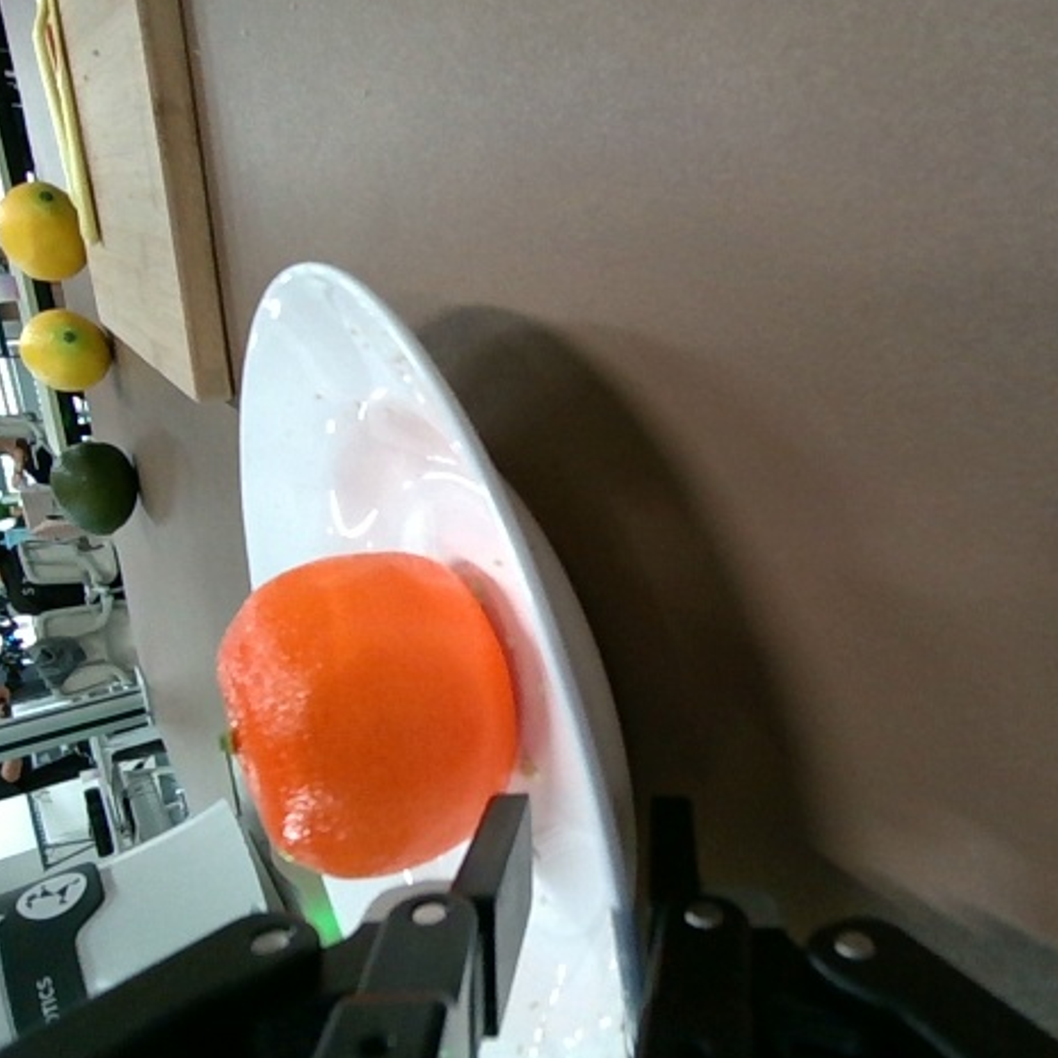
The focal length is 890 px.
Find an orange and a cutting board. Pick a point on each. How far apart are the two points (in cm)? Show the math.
Orange: pixel (361, 664), depth ≈ 16.6 cm
Cutting board: pixel (153, 263), depth ≈ 42.6 cm
Offset across the image ≈ 24.3 cm
Depth offset = 42.6 - 16.6 = 26.0 cm
Straight-line distance = sqrt(offset across the image^2 + depth offset^2) = sqrt(24.3^2 + 26.0^2) = 35.6 cm
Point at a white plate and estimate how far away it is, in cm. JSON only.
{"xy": [361, 448], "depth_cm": 22.7}
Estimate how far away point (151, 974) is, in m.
0.104
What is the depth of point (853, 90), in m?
0.110
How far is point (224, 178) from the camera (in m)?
0.354
